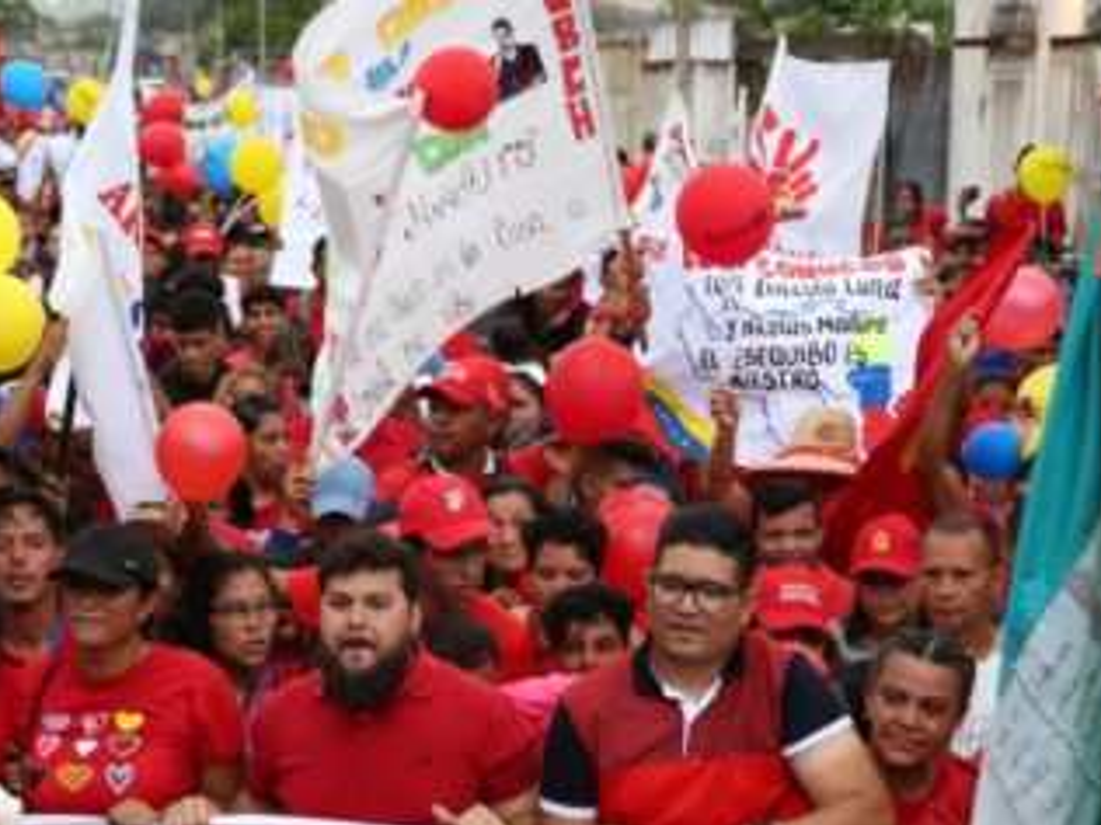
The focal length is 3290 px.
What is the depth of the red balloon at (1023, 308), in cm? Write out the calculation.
Endpoints: (1023, 266), (1023, 352)
Physical size: about 30.8 cm
Size in pixels = 352 - 266 = 86 px
Depth = focal length * physical size / size in pixels = 3290 * 30.8 / 86 = 1178.3 cm
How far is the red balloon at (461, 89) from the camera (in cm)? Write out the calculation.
Endpoints: (412, 86), (500, 86)
Physical size: about 26.4 cm
Size in pixels = 500 - 412 = 88 px
Depth = focal length * physical size / size in pixels = 3290 * 26.4 / 88 = 987.0 cm
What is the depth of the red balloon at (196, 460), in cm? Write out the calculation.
Endpoints: (201, 401), (201, 507)
Physical size: about 27.5 cm
Size in pixels = 507 - 401 = 106 px
Depth = focal length * physical size / size in pixels = 3290 * 27.5 / 106 = 853.5 cm
